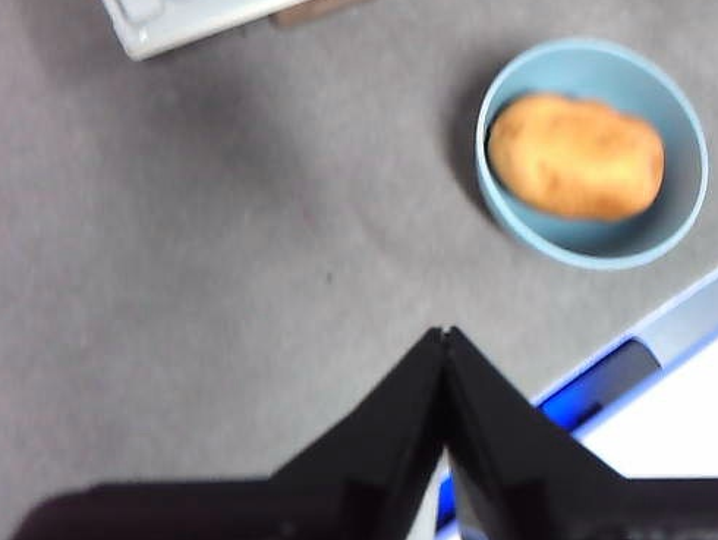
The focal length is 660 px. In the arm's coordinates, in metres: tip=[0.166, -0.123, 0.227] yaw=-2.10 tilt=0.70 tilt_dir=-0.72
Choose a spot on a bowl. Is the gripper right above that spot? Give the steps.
Bowl: at (586, 241)
Where the gripper would land: (378, 417)
Gap right in the image ≈ 0.108 m
Gap up in the image ≈ 0.090 m
Image right, in the arm's axes = (cos(yaw), sin(yaw)) = (cos(-2.10), sin(-2.10)) = (-0.505, -0.863)
Image up, in the arm's axes = (-sin(yaw), cos(yaw)) = (0.863, -0.505)
Move = gap right × image right + gap up × image up = 0.108 × (-0.505, -0.863) + 0.090 × (0.863, -0.505) = (0.023, -0.139) m
New position = tip + move = (0.166, -0.123) + (0.023, -0.139) = (0.189, -0.262) m
Length of the move = √(0.023² + (-0.139)²) = 0.141 m
Lined up (within 0.02 m)? 0.141 ≥ 0.02, so no
